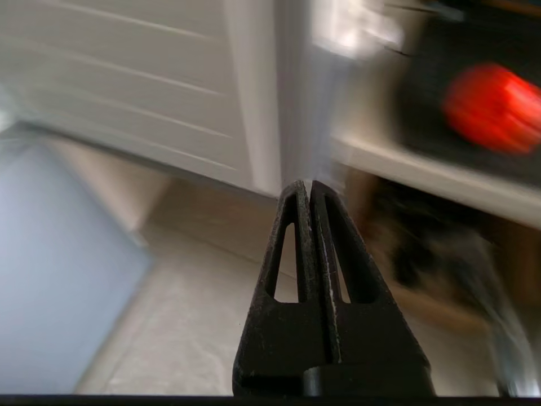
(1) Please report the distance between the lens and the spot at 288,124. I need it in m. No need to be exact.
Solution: approximately 0.32m
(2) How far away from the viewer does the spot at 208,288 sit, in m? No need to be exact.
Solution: approximately 1.21m
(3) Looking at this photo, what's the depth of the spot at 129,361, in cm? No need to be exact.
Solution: approximately 111cm
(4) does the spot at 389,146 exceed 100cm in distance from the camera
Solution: no
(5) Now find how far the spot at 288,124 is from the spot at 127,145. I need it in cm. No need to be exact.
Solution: approximately 22cm
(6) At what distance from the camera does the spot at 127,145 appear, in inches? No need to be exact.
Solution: approximately 17in
